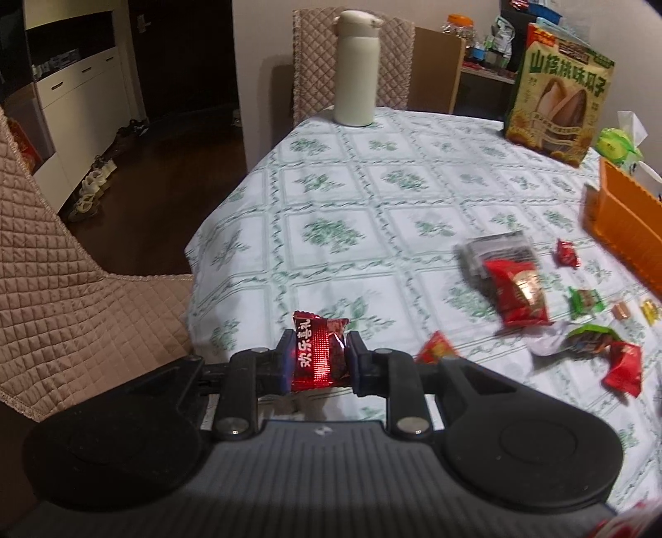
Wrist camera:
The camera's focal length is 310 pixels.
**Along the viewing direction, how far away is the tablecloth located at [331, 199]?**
around 315 mm

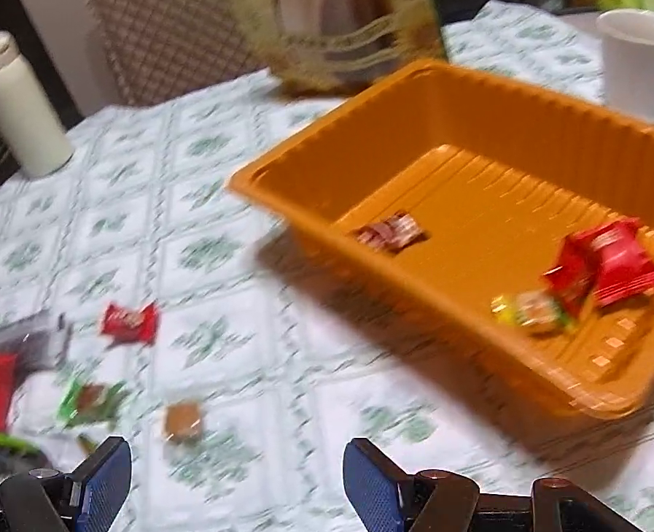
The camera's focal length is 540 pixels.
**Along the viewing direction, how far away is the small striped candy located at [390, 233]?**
around 360 mm

